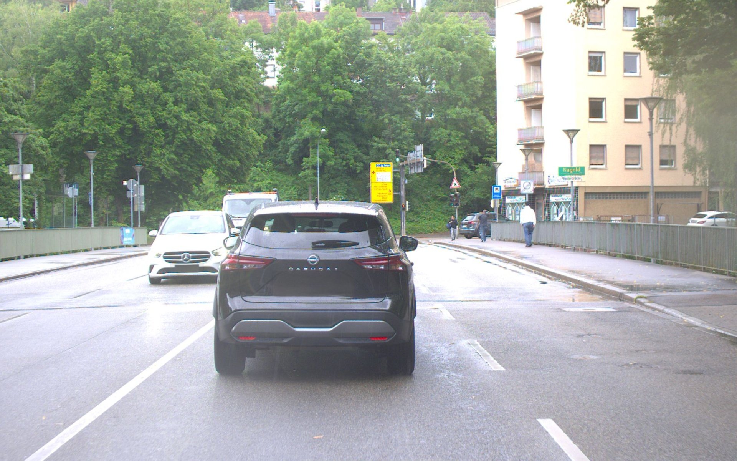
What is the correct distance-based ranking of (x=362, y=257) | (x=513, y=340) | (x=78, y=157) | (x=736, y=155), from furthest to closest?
(x=78, y=157) > (x=736, y=155) > (x=513, y=340) > (x=362, y=257)

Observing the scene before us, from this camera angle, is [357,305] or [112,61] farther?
[112,61]

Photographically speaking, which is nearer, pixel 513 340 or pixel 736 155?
pixel 513 340

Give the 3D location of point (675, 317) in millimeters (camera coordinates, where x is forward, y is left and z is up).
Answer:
(18939, -4453, -1309)

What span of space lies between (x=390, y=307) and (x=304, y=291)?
0.74m

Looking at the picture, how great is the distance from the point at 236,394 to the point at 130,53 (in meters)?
70.4

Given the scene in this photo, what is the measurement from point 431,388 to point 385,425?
5.91 ft

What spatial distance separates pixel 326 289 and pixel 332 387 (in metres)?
0.90

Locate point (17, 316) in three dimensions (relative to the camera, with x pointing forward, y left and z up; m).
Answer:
(20.20, 5.35, -1.38)

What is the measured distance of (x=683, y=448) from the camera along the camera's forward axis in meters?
8.52

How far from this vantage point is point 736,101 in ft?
91.7

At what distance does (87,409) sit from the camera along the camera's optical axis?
10.2 metres

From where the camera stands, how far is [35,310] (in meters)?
21.1

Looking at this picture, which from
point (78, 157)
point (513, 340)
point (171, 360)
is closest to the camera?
point (171, 360)

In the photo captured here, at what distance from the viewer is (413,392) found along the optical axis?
11123mm

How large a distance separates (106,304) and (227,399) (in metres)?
11.8

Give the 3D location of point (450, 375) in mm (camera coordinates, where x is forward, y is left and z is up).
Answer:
(12131, -773, -1369)

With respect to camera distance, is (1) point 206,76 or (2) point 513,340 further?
(1) point 206,76

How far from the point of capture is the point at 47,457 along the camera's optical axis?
8143 millimetres

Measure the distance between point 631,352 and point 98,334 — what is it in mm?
6699

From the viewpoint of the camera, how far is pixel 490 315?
756 inches

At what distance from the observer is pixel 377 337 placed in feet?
36.1

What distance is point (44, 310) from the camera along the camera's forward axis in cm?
2105
